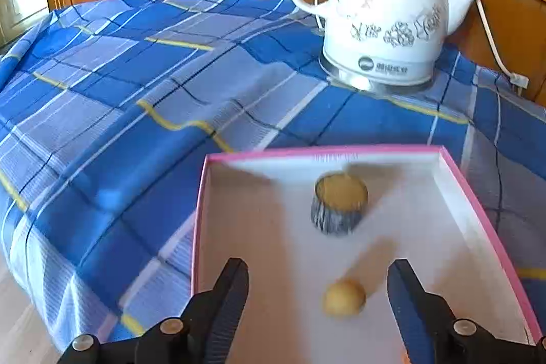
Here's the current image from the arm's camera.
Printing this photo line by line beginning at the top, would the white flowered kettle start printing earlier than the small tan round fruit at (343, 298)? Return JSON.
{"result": "yes"}
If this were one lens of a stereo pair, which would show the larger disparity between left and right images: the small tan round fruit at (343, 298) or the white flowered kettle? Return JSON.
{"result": "the small tan round fruit"}
